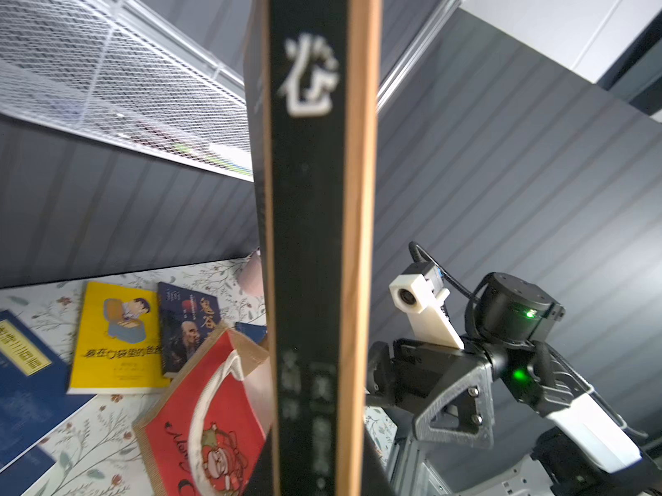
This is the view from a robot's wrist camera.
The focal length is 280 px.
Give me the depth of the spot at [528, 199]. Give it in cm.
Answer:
About 72.3cm.
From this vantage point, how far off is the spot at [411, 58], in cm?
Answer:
Roughly 77.4cm.
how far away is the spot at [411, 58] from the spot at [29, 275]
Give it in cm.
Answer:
It's about 97.1cm.
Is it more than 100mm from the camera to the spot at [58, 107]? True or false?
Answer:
true
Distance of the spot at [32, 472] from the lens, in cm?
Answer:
It's 31.1cm away.
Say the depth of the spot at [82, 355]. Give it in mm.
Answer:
Somewhere near 418mm.
